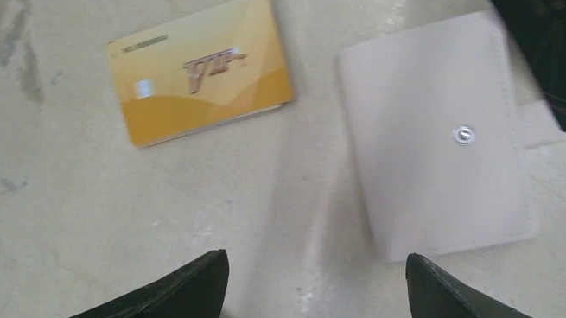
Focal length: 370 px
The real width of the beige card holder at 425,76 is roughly 7.9 centimetres.
